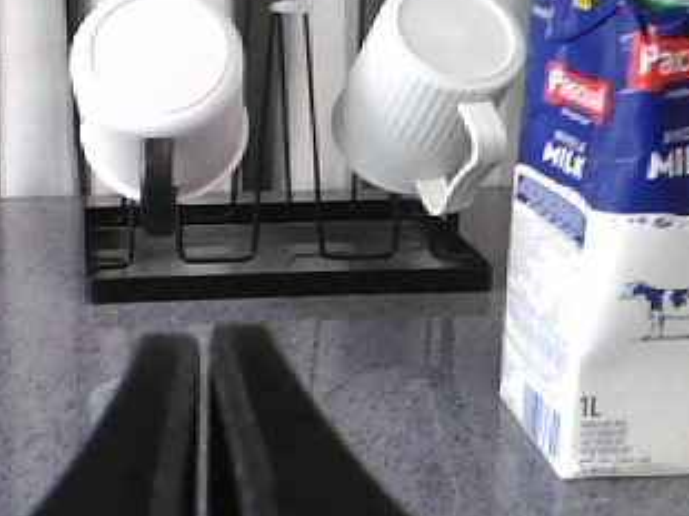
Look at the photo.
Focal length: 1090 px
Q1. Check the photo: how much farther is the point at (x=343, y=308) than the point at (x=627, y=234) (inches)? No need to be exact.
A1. 7 in

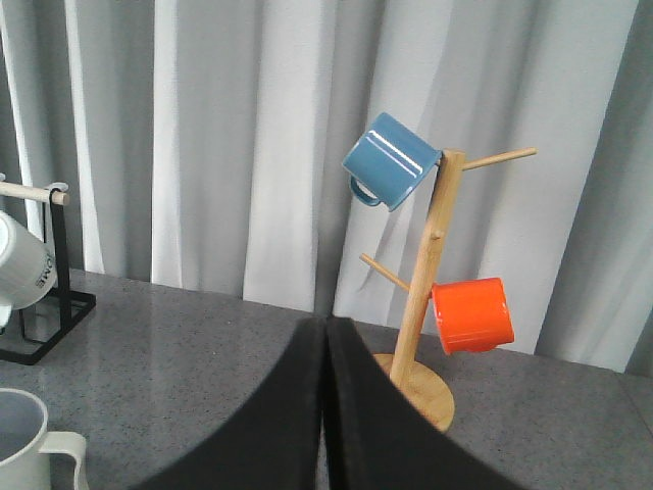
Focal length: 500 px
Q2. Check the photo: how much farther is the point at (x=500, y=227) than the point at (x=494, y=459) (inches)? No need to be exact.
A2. 5 in

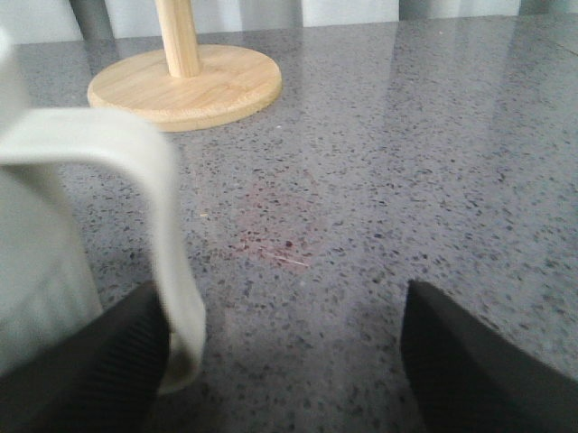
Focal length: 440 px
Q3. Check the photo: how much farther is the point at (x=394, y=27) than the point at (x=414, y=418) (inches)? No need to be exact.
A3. 12 in

